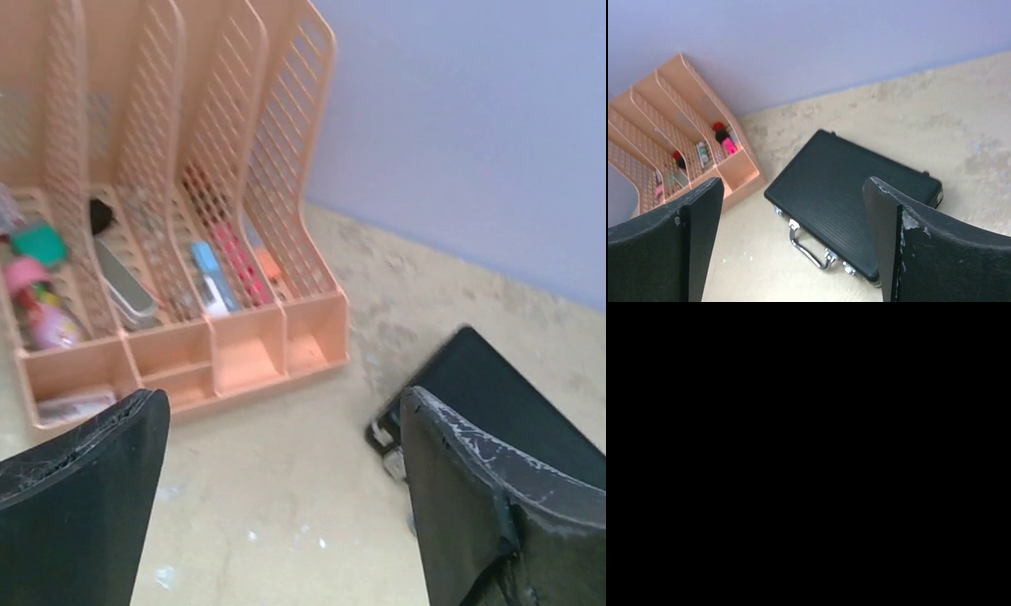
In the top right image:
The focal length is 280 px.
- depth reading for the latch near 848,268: 47 cm
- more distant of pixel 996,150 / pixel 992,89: pixel 992,89
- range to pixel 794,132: 78 cm
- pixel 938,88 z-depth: 68 cm
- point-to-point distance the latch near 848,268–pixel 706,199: 41 cm
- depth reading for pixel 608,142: 77 cm
